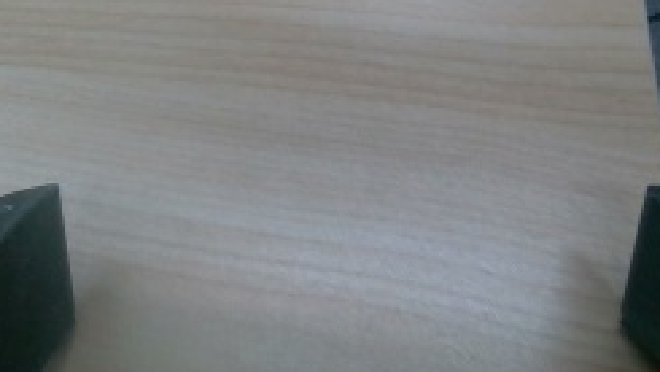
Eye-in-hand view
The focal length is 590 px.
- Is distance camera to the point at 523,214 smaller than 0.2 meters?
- yes
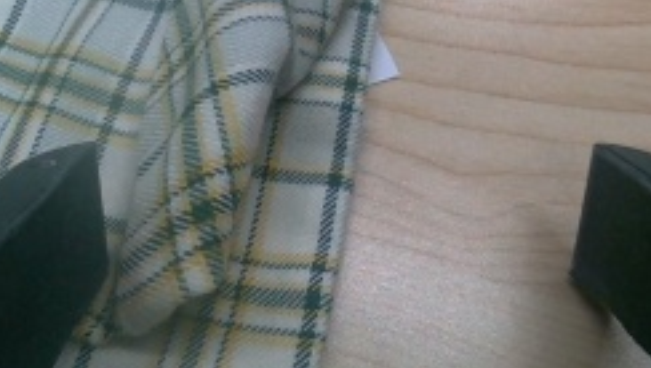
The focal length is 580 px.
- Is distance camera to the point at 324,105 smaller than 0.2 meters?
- yes
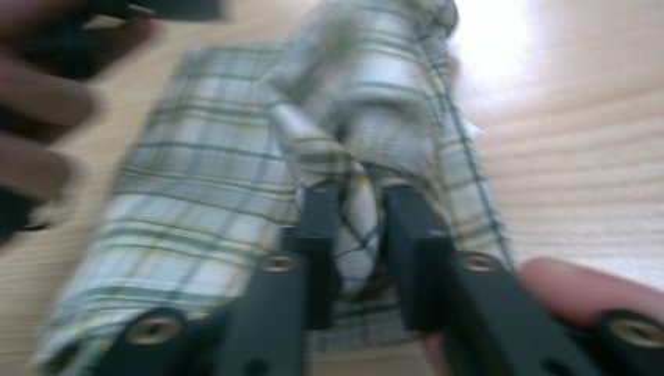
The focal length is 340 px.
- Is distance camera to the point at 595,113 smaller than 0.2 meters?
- yes
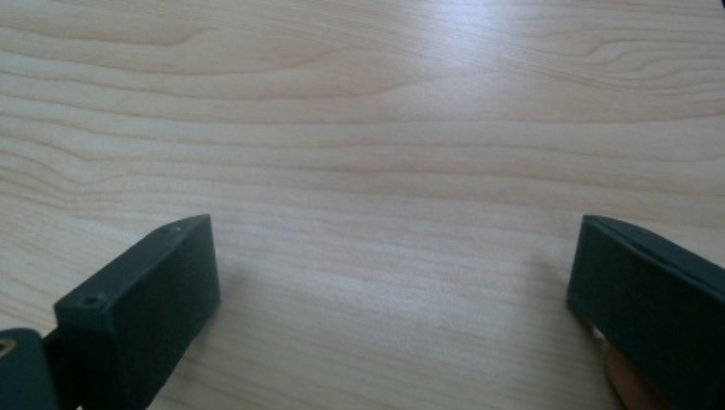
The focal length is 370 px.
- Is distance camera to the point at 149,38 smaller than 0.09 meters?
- no
